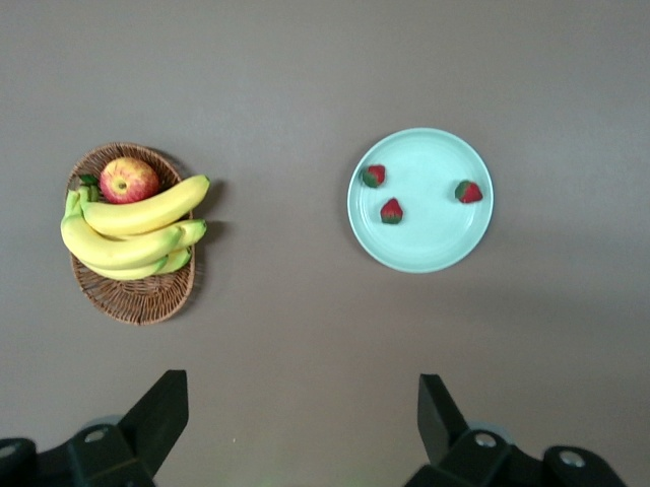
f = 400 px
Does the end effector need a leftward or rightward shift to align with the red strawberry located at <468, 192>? Measured against the claw, the red strawberry located at <468, 192> lies right.
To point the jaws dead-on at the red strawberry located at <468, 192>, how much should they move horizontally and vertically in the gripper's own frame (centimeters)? The in-plane displacement from the gripper axis to the red strawberry located at <468, 192> amounts to 19.9cm right and 10.5cm up.
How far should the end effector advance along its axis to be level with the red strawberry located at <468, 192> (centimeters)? The gripper's remaining advance to be level with the red strawberry located at <468, 192> is 37.6cm.
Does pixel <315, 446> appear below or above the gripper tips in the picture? Pixel <315, 446> appears below the gripper tips in the picture.
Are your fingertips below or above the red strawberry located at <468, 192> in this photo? In the photo, the fingertips are below the red strawberry located at <468, 192>.
